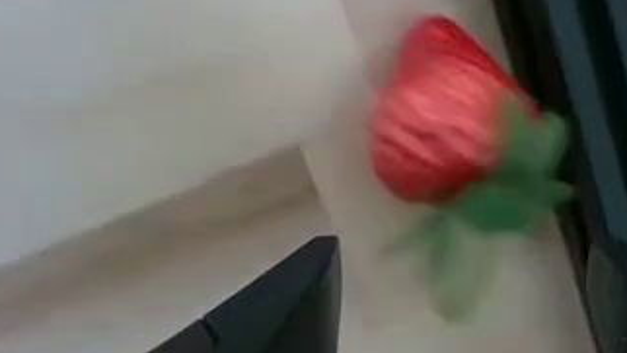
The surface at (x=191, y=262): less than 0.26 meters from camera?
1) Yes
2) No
1)

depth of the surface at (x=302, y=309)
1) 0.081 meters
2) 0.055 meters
1)

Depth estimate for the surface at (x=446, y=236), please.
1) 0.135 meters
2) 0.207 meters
1)

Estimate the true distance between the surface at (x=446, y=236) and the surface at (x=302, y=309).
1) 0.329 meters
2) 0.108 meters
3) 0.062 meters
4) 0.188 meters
3)

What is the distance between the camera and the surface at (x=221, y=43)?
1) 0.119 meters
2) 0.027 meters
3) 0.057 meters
1)

